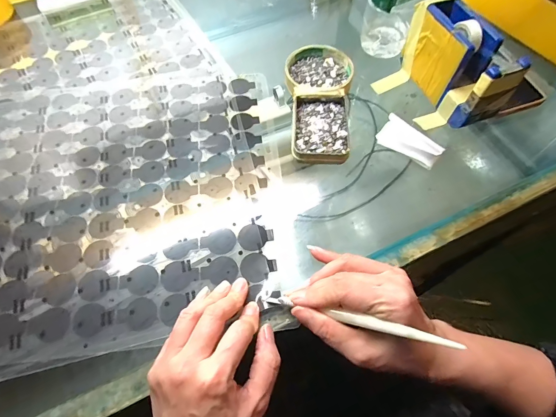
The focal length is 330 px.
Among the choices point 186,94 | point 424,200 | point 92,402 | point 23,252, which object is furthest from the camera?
point 424,200

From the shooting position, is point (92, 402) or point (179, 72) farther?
point (179, 72)

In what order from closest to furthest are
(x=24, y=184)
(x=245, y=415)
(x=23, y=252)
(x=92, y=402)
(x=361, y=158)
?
(x=245, y=415), (x=92, y=402), (x=23, y=252), (x=24, y=184), (x=361, y=158)

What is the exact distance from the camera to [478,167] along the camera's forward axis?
0.594m

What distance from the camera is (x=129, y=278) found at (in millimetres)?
297

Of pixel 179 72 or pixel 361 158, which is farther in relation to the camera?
pixel 361 158

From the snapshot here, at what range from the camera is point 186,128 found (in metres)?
0.384

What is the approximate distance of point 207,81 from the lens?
423 millimetres

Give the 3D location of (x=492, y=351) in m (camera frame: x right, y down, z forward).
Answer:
(0.177, 0.118, 0.271)

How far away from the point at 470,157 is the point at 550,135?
0.119m

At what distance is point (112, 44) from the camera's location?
0.456m

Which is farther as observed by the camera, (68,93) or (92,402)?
(68,93)

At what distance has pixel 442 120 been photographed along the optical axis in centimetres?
38.7

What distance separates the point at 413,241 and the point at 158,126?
1.010 ft

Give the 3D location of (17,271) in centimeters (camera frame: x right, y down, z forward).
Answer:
(-23.8, 5.7, 30.1)

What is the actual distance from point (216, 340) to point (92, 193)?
210 mm

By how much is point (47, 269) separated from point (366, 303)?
0.282m

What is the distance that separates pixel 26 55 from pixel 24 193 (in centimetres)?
23.3

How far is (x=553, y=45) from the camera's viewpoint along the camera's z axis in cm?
44.8

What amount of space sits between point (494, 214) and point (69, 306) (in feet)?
1.352

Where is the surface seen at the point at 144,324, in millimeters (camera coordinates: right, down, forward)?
(-113, 99, 281)

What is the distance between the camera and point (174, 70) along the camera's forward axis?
0.434 metres

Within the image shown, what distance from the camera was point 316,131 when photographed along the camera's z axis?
366 millimetres
